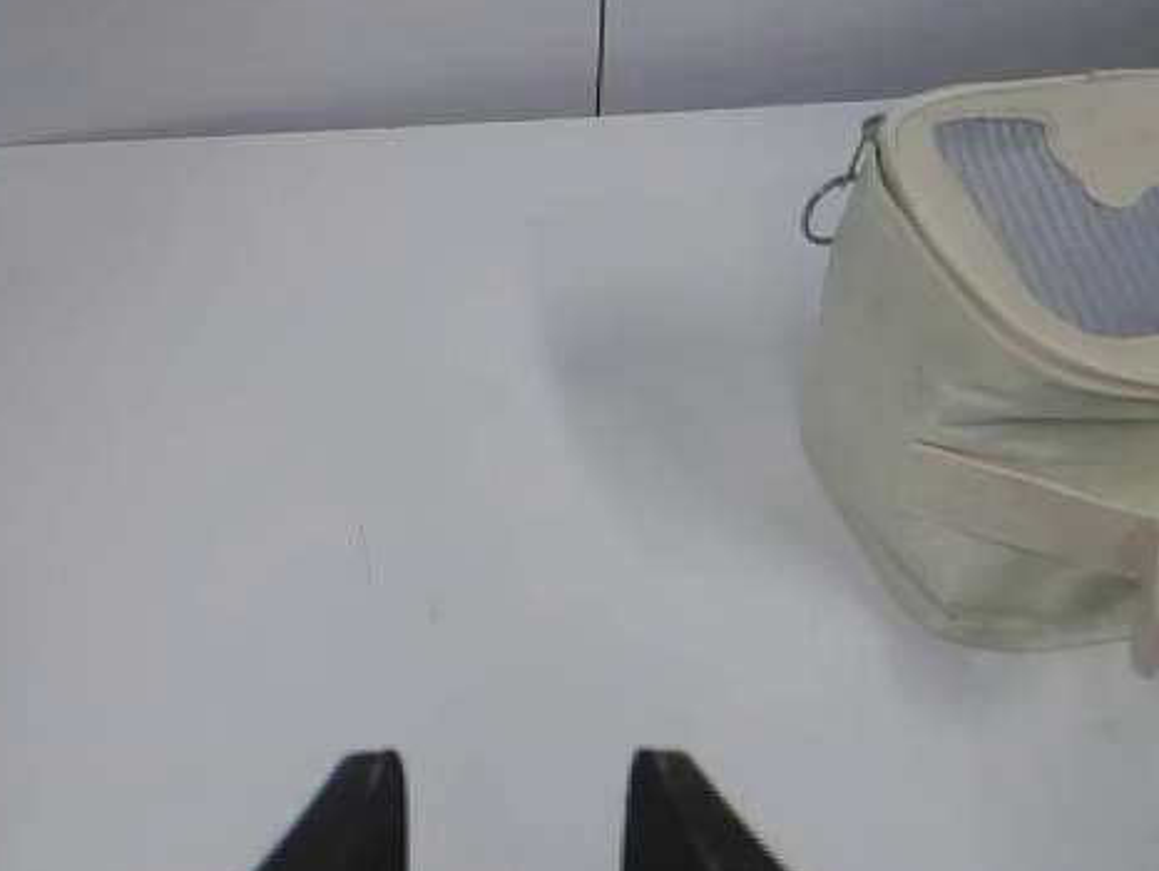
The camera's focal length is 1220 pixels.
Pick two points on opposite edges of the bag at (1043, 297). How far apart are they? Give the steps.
Actual size ≈ 20.3 cm
Endpoints: (1043, 80), (1043, 645)
Apparent size = 645 - 80 = 565 px
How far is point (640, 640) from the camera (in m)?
0.458
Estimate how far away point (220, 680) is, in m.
0.451
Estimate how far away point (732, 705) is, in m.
0.438
